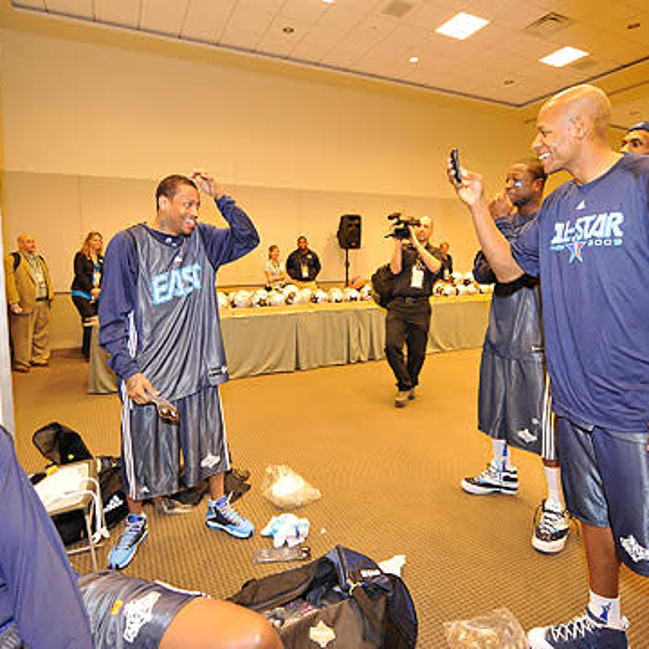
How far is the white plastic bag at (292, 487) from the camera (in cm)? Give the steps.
Endpoints: (263, 491), (319, 491)
Actual size ≈ 33.2 cm
Size in pixels = 319 - 263 = 56 px
Focal length ≈ 460 px
Distance = focal length × actual size / size in pixels = 460 × 33.2 / 56 = 272.7 cm
